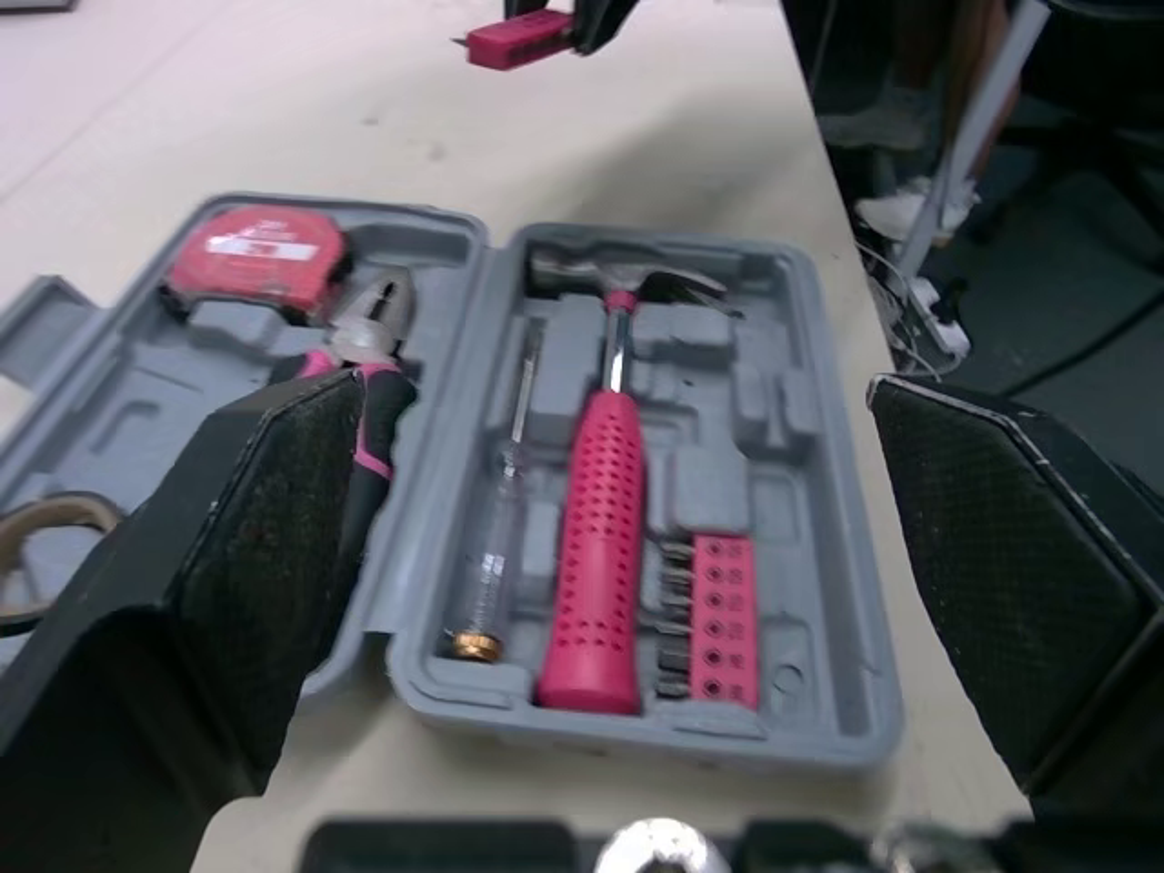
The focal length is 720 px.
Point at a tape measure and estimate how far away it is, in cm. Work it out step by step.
Location: (255, 253)
Edges: (181, 249), (349, 270)
Size in pixels = sqrt((349 - 181)^2 + (270 - 249)^2) = 169 px
True size: about 6.0 cm
Distance from the camera = focal length * true size / size in pixels = 720 * 6.0 / 169 = 25.6 cm
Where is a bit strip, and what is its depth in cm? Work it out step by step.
Location: (708, 619)
Edges: (659, 622), (755, 622)
Size in pixels = 755 - 659 = 96 px
True size: about 2.5 cm
Distance from the camera = focal length * true size / size in pixels = 720 * 2.5 / 96 = 18.8 cm
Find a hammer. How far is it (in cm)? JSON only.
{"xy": [601, 548], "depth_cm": 18.7}
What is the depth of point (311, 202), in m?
0.284
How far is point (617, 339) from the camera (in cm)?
24.3
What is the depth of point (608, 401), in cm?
22.2
